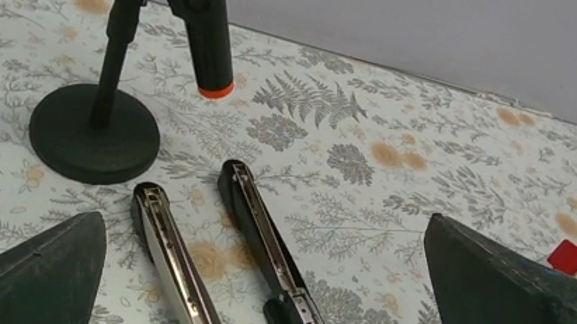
L/R of the microphone near (96,135) w.r.t. gripper	left
the microphone near (96,135) axial distance ahead of gripper	9.6 inches
